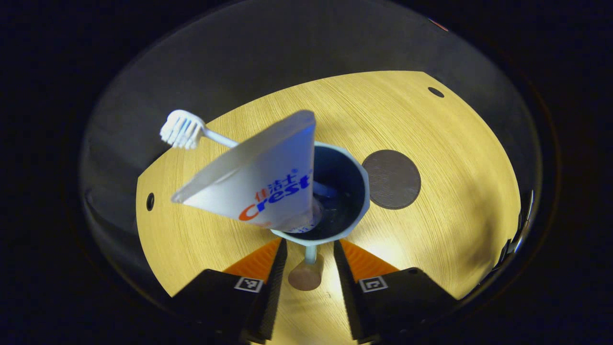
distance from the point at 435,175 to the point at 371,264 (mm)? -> 283 mm.
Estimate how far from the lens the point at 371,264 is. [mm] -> 80 mm.
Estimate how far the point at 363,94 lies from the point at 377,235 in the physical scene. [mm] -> 386 mm.
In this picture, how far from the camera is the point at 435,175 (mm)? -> 236 mm.
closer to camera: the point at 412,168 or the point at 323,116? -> The point at 412,168.
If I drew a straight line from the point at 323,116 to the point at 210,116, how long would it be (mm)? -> 279 mm.
